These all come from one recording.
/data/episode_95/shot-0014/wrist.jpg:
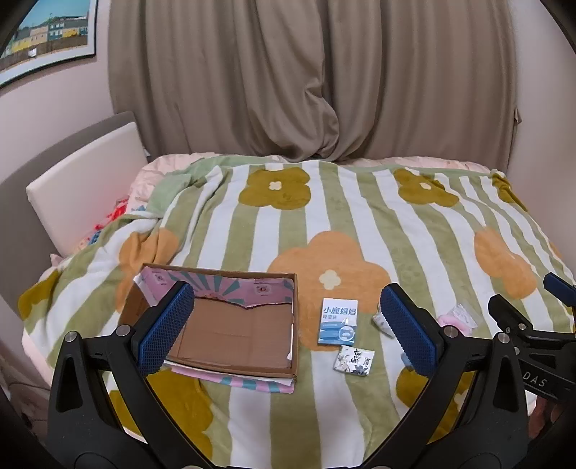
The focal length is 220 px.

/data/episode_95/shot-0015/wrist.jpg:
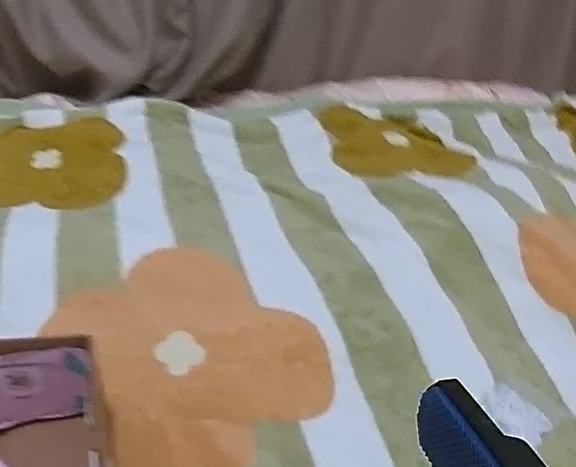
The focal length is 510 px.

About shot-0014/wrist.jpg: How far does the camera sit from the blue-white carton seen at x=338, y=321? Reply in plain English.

Roughly 35.6 centimeters from the viewpoint.

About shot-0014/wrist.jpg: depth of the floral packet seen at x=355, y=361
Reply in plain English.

About 30.3 centimeters.

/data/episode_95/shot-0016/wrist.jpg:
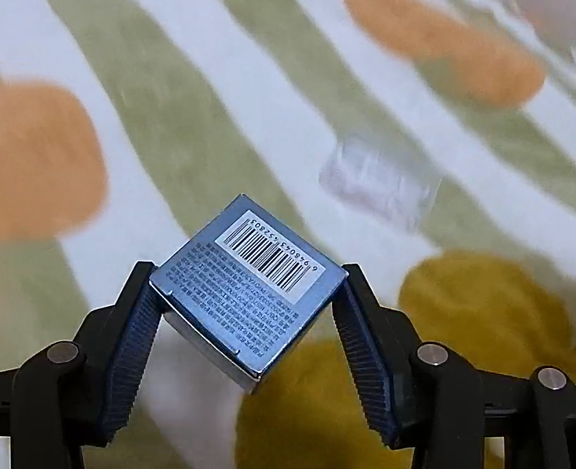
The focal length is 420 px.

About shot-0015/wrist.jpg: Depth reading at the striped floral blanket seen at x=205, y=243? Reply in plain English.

Somewhere near 58.8 centimeters.

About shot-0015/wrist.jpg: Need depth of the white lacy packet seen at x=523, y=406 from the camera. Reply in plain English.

About 44.7 centimeters from the camera.

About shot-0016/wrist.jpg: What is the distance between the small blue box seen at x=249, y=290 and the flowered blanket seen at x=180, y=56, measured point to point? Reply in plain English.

Roughly 24.8 centimeters in a straight line.

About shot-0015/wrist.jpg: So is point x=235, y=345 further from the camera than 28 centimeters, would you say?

yes

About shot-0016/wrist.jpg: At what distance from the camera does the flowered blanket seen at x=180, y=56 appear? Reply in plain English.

It's about 28.6 centimeters away.

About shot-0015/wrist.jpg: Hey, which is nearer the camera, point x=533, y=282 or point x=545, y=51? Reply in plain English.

That would be point x=533, y=282.

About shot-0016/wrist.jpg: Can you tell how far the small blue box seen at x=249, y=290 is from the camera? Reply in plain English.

Roughly 9.8 centimeters.

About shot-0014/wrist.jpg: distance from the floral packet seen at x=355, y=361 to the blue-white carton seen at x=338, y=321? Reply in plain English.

About 8.0 centimeters apart.

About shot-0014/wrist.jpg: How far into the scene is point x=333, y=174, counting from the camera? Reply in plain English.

I'd estimate 81.5 centimeters.

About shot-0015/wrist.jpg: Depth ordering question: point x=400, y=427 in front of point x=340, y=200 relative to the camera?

yes

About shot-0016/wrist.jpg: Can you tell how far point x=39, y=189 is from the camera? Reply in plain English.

It's 20.5 centimeters away.

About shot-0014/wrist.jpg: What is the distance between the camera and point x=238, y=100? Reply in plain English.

About 90.7 centimeters.

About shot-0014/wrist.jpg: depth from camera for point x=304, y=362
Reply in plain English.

Approximately 32.5 centimeters.

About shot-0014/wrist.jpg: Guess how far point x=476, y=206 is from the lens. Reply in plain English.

56.1 centimeters.

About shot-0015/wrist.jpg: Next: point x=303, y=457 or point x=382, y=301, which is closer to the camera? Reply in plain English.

I'd say point x=303, y=457.

